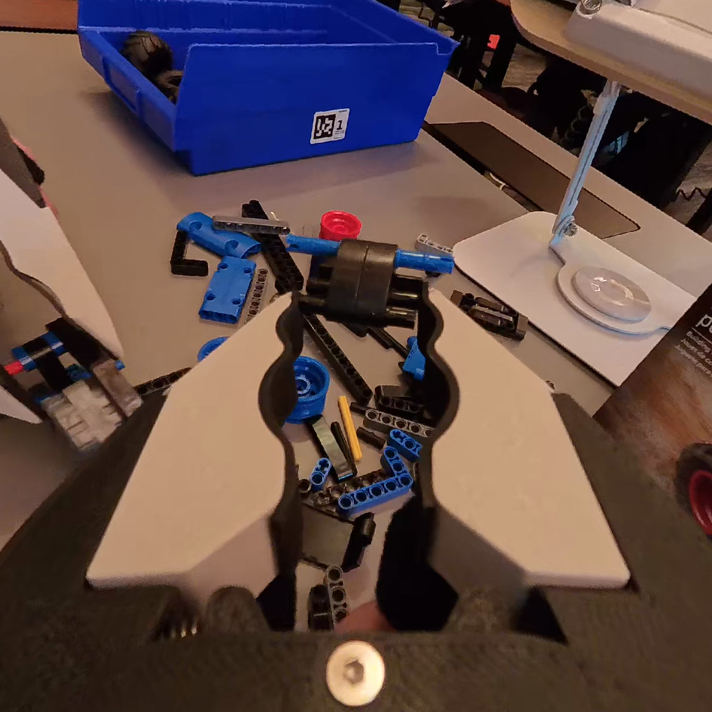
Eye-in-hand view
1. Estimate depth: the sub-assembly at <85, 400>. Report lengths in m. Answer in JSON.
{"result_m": 0.184}
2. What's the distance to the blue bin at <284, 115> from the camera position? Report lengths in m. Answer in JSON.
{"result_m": 0.405}
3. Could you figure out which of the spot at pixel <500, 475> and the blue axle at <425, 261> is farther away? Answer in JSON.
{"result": "blue axle at <425, 261>"}
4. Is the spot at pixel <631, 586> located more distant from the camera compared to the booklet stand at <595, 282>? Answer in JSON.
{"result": false}
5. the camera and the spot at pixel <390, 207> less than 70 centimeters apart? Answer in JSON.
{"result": true}
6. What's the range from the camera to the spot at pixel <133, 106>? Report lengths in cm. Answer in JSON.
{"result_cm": 40.4}
